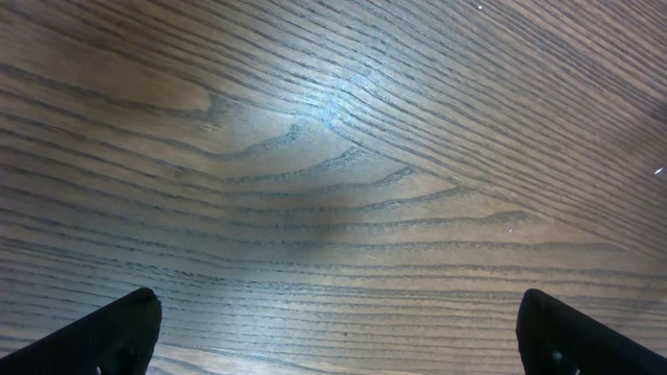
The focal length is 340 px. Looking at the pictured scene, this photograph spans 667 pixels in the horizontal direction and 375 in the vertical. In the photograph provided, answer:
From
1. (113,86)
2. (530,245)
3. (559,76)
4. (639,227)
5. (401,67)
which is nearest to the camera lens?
(113,86)

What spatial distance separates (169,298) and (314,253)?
2.83 inches

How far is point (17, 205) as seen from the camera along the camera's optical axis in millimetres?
134

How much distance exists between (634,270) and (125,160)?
0.328m

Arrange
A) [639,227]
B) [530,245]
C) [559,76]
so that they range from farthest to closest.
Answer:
[639,227], [530,245], [559,76]

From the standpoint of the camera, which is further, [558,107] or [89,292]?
[558,107]

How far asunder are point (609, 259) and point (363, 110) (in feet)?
0.688

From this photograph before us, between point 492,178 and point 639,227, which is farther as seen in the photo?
point 639,227

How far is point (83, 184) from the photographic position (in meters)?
0.138

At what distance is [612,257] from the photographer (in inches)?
9.16

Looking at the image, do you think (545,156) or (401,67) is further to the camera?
(545,156)

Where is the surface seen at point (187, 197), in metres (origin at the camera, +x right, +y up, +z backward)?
(-0.066, -0.004, -0.150)

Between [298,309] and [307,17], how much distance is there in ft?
0.467

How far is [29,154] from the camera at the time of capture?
13.1 cm

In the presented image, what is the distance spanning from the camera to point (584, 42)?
0.596 feet

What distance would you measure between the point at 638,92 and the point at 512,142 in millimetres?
90

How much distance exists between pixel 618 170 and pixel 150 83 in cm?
26.8

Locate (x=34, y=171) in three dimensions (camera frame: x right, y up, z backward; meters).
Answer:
(-0.119, 0.007, -0.133)

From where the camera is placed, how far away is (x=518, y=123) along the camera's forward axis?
0.605 ft

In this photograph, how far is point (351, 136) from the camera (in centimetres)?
16.2

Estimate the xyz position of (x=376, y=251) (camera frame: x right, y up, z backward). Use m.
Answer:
(0.022, -0.034, -0.183)

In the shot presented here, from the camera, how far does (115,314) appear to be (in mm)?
77

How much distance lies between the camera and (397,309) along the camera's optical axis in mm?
196
